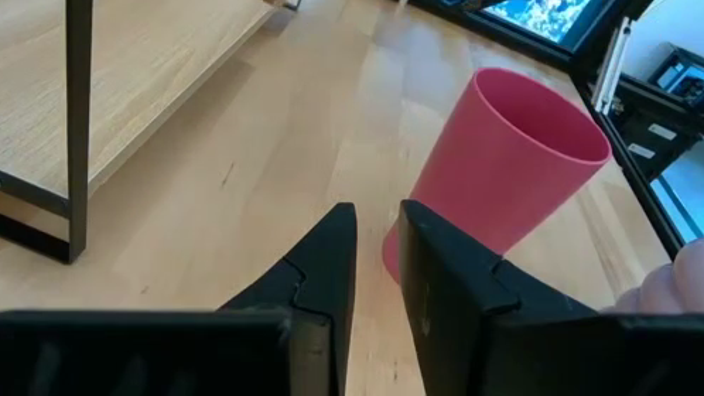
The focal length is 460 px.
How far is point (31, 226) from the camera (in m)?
0.218
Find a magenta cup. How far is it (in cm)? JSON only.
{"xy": [520, 149], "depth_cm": 20.4}
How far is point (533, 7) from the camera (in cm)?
76.1
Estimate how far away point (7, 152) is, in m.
0.205
